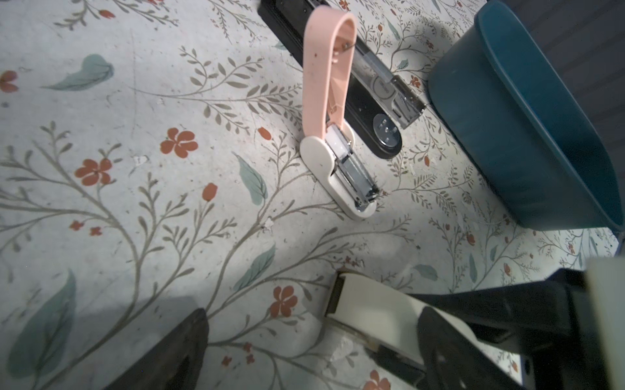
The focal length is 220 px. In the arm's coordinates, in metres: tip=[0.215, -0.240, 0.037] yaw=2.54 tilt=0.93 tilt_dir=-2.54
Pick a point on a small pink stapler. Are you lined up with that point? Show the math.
Small pink stapler: pixel (330, 160)
Spot straight below the gripper: (289, 315)
Offset right in the image ≈ 0.014 m
Offset up in the image ≈ 0.079 m
Image right, in the arm's axes = (cos(yaw), sin(yaw)) = (cos(2.54), sin(2.54)) = (-0.824, 0.566)
Image up, in the arm's axes = (-sin(yaw), cos(yaw)) = (-0.566, -0.824)
Move = offset right × image right + offset up × image up = 0.014 × (-0.824, 0.566) + 0.079 × (-0.566, -0.824) = (-0.056, -0.057) m
New position = tip + move = (0.215, -0.240) + (-0.056, -0.057) = (0.159, -0.297) m
Distance to move = √((-0.056)² + (-0.057)²) = 0.080 m
Lined up (within 0.02 m)? 0.080 ≥ 0.02, so no
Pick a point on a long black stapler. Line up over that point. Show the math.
Long black stapler: pixel (382, 104)
Spot straight below the gripper: (289, 315)
Offset right in the image ≈ 0.059 m
Offset up in the image ≈ 0.131 m
Image right, in the arm's axes = (cos(yaw), sin(yaw)) = (cos(2.54), sin(2.54)) = (-0.824, 0.566)
Image up, in the arm's axes = (-sin(yaw), cos(yaw)) = (-0.566, -0.824)
Move = offset right × image right + offset up × image up = 0.059 × (-0.824, 0.566) + 0.131 × (-0.566, -0.824) = (-0.123, -0.075) m
New position = tip + move = (0.215, -0.240) + (-0.123, -0.075) = (0.092, -0.315) m
Distance to move = √((-0.123)² + (-0.075)²) = 0.144 m
Lined up to begin with (within 0.02 m)? 0.144 ≥ 0.02, so no
